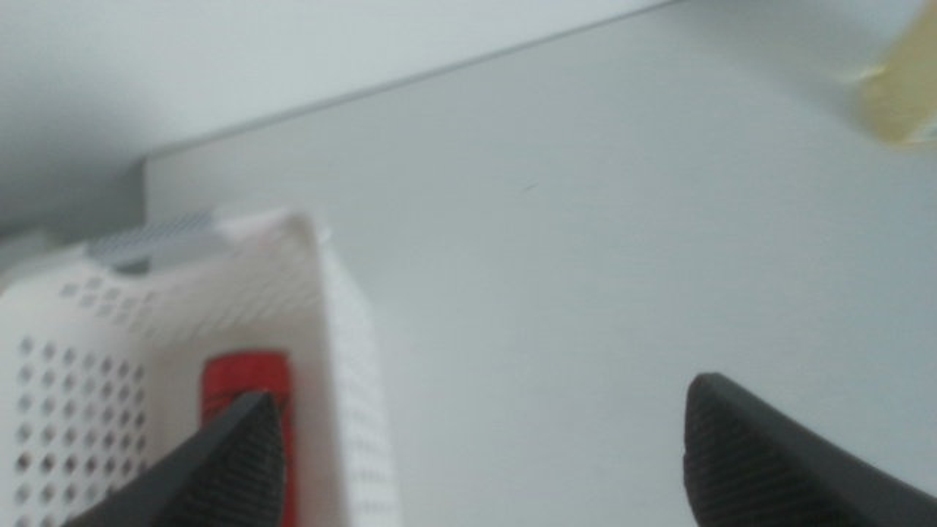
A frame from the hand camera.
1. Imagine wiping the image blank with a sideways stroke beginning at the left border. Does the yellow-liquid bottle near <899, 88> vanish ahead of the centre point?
no
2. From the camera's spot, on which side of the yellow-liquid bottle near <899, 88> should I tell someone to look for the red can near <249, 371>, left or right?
left
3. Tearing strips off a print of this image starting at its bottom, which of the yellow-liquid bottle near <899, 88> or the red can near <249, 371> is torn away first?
the red can
